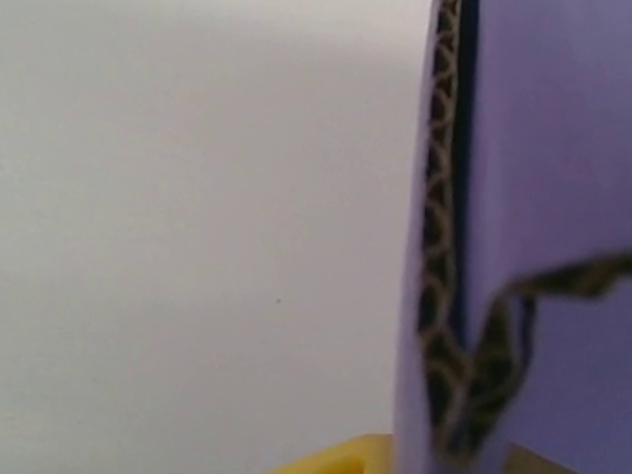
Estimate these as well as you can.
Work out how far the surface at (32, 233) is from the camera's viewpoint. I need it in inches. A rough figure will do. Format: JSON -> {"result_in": 9}
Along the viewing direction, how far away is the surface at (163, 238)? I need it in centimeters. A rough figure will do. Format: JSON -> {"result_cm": 24}
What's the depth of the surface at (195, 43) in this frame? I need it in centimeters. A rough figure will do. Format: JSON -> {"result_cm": 29}
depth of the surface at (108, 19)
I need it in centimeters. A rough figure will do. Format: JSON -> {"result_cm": 28}
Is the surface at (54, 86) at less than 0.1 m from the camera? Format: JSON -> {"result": false}
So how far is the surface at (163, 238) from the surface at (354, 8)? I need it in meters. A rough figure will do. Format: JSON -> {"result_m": 0.16}
